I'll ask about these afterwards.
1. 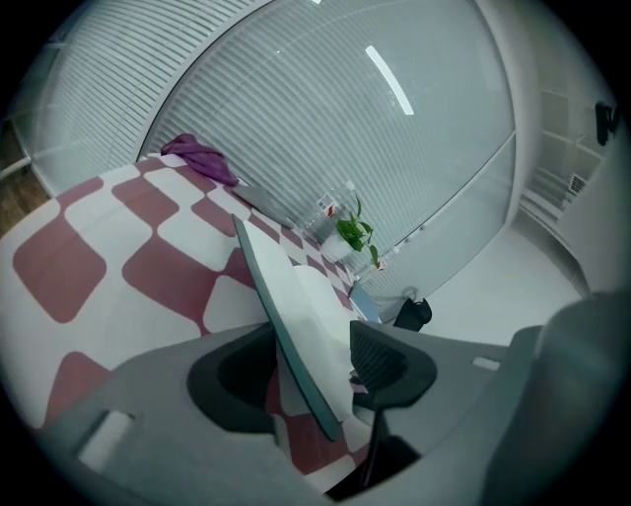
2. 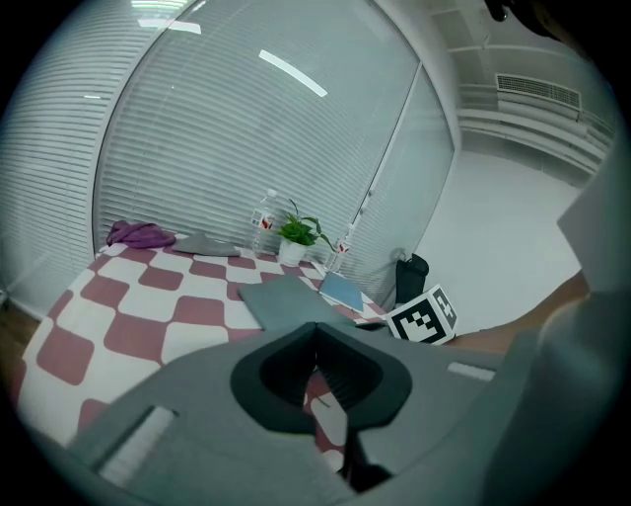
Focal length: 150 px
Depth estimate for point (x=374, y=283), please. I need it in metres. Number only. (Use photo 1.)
0.937
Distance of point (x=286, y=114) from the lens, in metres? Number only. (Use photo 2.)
0.411
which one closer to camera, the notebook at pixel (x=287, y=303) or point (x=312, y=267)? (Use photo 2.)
notebook at pixel (x=287, y=303)
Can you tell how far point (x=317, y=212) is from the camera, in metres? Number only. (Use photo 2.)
0.658
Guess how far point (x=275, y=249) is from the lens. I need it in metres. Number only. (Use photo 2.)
0.612
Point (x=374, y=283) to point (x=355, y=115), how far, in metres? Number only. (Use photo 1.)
0.905
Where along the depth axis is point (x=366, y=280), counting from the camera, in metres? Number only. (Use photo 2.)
1.161
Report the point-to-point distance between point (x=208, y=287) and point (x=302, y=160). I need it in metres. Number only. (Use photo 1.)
0.444
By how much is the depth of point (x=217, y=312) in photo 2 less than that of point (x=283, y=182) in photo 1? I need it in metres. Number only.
0.236
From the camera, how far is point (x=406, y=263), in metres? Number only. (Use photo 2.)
1.285
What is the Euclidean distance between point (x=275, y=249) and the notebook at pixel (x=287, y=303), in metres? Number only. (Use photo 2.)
0.350
